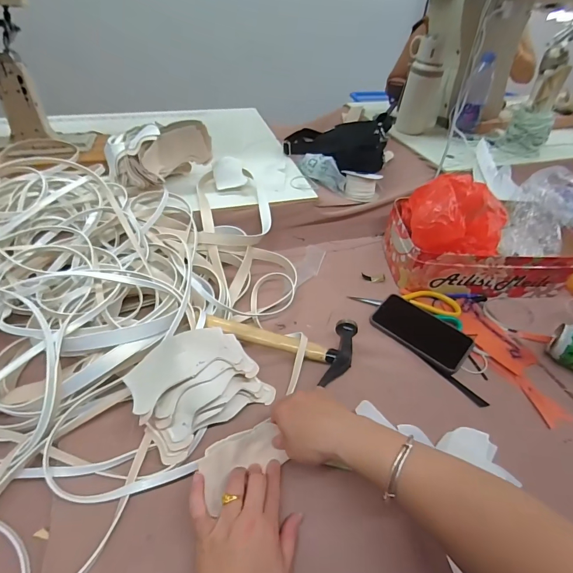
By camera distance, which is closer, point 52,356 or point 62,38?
point 52,356

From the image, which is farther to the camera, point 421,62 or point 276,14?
point 276,14

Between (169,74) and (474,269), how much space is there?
142.3 cm

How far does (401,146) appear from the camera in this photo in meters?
0.928

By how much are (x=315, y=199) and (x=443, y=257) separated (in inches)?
10.91

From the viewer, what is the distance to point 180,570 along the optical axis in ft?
1.107

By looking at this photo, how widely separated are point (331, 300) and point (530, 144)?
0.674m

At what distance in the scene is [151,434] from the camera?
42.4 centimetres

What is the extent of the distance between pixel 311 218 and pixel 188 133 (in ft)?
0.919

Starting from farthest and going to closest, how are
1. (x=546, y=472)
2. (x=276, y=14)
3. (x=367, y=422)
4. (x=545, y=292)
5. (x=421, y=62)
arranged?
(x=276, y=14), (x=421, y=62), (x=545, y=292), (x=546, y=472), (x=367, y=422)

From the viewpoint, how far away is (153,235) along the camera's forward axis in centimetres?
60.9

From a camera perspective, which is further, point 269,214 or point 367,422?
point 269,214

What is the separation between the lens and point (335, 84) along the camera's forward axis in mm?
1745

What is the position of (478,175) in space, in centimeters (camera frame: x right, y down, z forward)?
(44.7, -25.7, 84.0)

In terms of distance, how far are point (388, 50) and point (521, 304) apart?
149.4 centimetres

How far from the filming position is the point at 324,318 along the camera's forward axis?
2.029 ft

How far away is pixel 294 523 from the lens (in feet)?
1.201

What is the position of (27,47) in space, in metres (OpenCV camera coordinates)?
(-0.789, -0.727, 1.099)

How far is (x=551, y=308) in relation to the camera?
62.4 centimetres

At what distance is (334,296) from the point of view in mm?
657

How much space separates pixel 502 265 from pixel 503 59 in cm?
69.1

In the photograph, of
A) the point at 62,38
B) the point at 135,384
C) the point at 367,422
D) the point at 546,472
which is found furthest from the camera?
the point at 62,38

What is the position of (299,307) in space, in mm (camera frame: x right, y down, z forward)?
(23, 37, 640)
